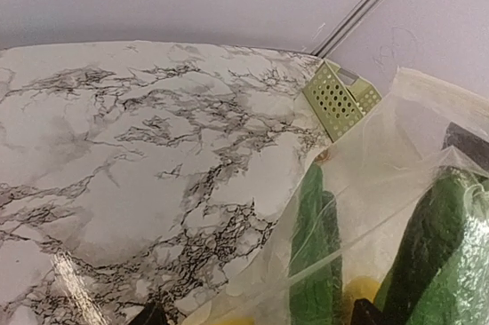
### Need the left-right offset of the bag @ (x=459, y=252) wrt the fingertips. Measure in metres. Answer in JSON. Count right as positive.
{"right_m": 0.072}

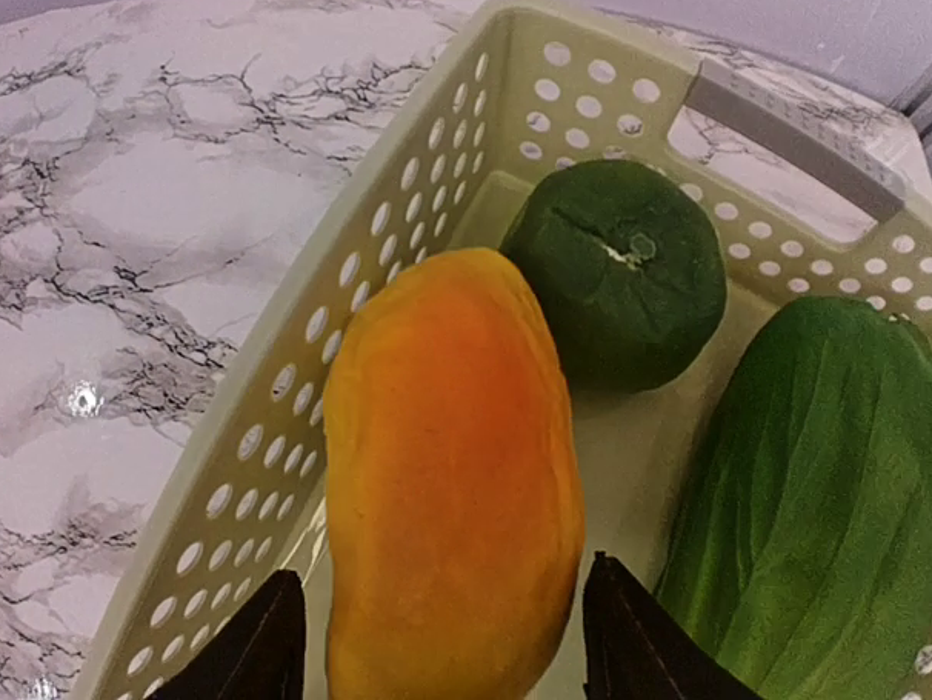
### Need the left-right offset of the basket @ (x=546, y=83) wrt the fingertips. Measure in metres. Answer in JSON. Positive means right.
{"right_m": 0.036}

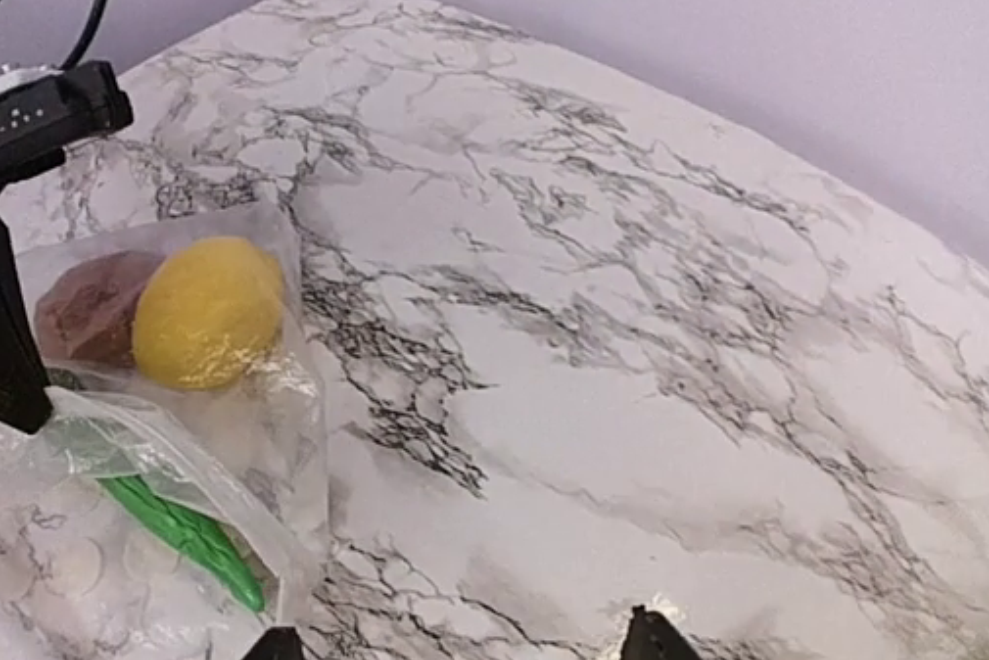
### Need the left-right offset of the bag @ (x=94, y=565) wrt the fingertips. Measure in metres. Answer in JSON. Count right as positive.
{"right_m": -0.167}

